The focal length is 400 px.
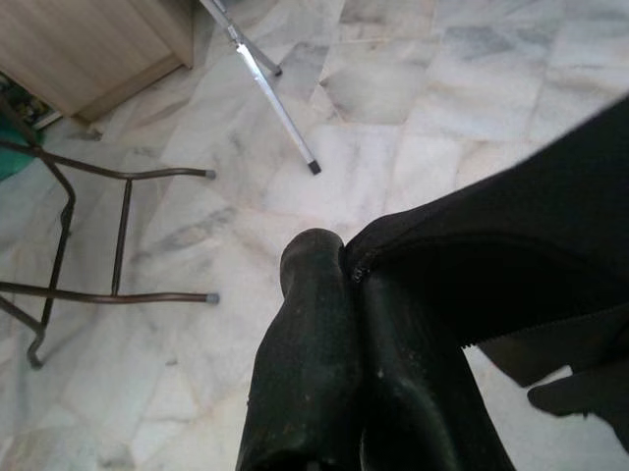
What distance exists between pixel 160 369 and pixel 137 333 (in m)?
0.135

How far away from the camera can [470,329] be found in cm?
8.0

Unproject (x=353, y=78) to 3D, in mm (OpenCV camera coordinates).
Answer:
(107, -430, 1064)

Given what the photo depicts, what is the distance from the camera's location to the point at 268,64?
3.654ft

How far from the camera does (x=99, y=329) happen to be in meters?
1.070

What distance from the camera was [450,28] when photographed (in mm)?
997

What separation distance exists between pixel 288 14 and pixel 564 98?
0.935 meters

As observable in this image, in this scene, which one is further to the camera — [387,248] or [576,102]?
[576,102]

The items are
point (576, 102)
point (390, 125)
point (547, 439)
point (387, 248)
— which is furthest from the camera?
point (390, 125)

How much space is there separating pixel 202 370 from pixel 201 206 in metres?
0.435

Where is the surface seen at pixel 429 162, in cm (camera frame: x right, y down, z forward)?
(25.2, -16.1, 85.3)

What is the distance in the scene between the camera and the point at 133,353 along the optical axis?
0.981 metres

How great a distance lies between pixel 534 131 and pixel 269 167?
612 mm

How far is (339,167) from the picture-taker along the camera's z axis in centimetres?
94.5

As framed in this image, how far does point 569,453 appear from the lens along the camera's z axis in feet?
1.874

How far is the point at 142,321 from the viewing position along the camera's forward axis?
39.89 inches

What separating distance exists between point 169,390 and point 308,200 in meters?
0.540

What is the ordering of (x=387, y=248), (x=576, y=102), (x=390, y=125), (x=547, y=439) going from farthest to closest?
(x=390, y=125) → (x=576, y=102) → (x=547, y=439) → (x=387, y=248)

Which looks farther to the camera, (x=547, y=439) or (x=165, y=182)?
(x=165, y=182)

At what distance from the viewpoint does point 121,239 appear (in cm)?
97.6

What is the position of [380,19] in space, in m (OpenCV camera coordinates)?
(0.192, -0.626, 1.125)
